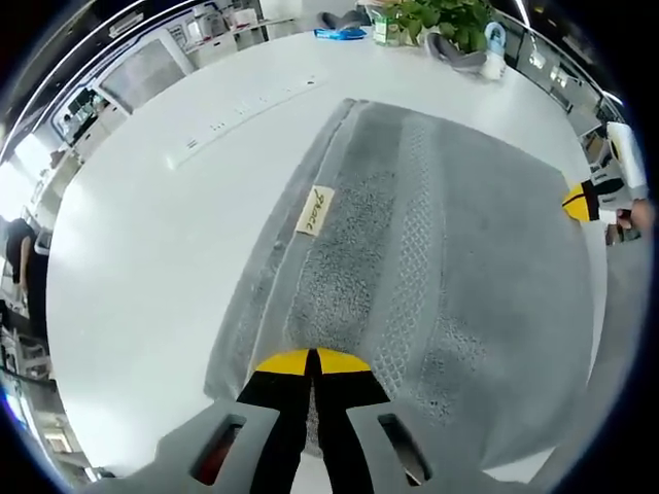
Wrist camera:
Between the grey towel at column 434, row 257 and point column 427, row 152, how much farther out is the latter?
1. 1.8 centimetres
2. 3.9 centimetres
2

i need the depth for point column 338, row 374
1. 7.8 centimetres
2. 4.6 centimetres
1

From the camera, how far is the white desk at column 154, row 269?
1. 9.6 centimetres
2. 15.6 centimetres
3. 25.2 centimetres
2

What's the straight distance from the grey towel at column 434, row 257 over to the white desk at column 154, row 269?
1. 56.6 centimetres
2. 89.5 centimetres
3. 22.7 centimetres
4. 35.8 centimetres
3

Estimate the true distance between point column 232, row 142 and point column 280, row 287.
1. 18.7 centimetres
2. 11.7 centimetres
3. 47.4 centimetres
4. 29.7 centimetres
1

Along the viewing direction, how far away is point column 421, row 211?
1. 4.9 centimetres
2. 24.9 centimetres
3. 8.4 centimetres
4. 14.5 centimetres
4

